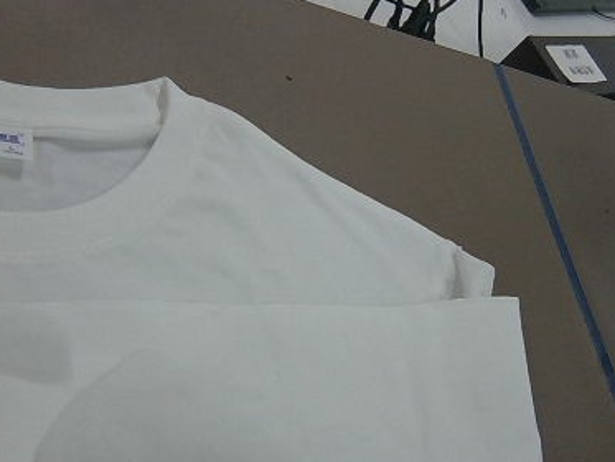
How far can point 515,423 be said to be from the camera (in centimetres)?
41.4

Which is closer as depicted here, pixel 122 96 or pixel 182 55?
pixel 122 96

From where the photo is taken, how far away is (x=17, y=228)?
0.339 m

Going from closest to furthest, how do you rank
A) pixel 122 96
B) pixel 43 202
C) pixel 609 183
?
1. pixel 43 202
2. pixel 122 96
3. pixel 609 183

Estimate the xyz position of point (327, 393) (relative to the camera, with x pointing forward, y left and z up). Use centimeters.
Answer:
(37.5, -1.0, -8.0)

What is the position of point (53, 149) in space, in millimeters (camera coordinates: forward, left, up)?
(370, 120, 39)

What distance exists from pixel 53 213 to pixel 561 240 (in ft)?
1.184

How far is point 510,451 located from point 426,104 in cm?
25.8

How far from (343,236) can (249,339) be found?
0.318ft

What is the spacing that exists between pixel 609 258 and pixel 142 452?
1.307 feet

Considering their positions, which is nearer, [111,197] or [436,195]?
[111,197]

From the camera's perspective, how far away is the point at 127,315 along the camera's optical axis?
1.129 ft

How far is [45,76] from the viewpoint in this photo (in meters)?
0.390

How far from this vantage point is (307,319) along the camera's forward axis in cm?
39.4

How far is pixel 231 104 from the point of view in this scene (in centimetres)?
44.9

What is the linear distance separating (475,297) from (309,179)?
4.80 inches

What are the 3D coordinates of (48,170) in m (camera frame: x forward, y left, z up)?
(0.362, 0.119, 0.028)

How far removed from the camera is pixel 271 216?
0.418 m

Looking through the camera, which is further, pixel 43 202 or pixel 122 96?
pixel 122 96

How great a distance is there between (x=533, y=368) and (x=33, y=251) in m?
0.296

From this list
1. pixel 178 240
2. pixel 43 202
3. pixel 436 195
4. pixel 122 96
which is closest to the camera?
pixel 43 202

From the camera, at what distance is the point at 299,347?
38.1 centimetres

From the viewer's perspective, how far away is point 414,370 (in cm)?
40.9
